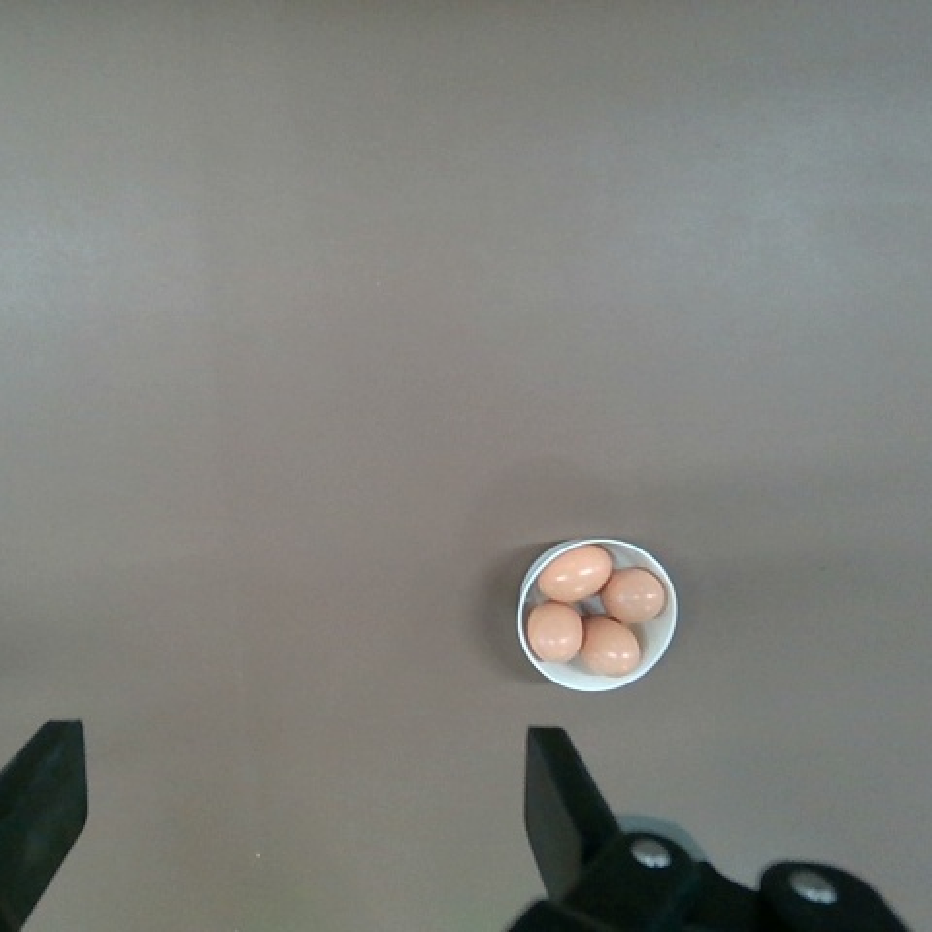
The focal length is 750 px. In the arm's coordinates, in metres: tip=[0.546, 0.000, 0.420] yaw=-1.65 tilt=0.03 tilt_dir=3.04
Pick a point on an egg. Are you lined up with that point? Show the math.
Egg: at (579, 571)
Going straight down, the gripper lands at: (343, 468)
Error right in the image ≈ 0.174 m
Error up in the image ≈ -0.074 m
Image right, in the arm's axes = (cos(yaw), sin(yaw)) = (cos(-1.65), sin(-1.65)) = (-0.079, -0.997)
Image up, in the arm's axes = (-sin(yaw), cos(yaw)) = (0.997, -0.079)
Move = error right × image right + error up × image up = 0.174 × (-0.079, -0.997) + (-0.074) × (0.997, -0.079) = (-0.088, -0.168) m
Goal = tip + move = (0.546, 0.000) + (-0.088, -0.168) = (0.458, -0.168) m
Distance to move = √((-0.088)² + (-0.168)²) = 0.190 m
Lined up (within 0.02 m)? 0.190 ≥ 0.02, so no
